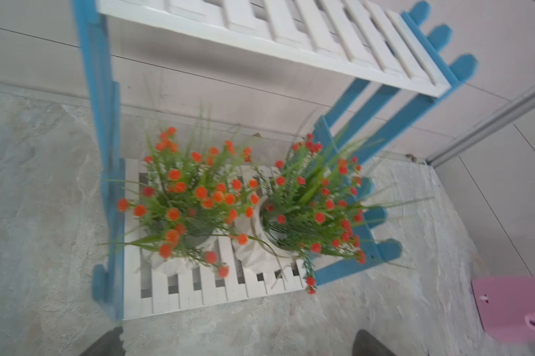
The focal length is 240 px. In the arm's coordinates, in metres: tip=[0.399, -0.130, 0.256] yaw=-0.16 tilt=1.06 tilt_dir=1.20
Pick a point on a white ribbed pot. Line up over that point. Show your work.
White ribbed pot: pixel (262, 258)
Going straight down, the gripper lands at: (171, 349)
Error right in the picture ≈ 0.096 m
Error up in the picture ≈ 0.097 m
Picture right, in the arm's axes = (cos(yaw), sin(yaw)) = (cos(-0.16), sin(-0.16)) = (0.987, -0.159)
Picture up, in the arm's axes = (-sin(yaw), cos(yaw)) = (0.159, 0.987)
Move = error right * picture right + error up * picture up = 0.096 * (0.987, -0.159) + 0.097 * (0.159, 0.987) = (0.110, 0.080) m
Target = tip + move = (0.399, -0.130) + (0.110, 0.080) = (0.509, -0.050) m
Distance to move = sqrt(0.110^2 + 0.080^2) = 0.136 m
Lined up before moving (within 0.02 m)? 0.136 >= 0.02, so no
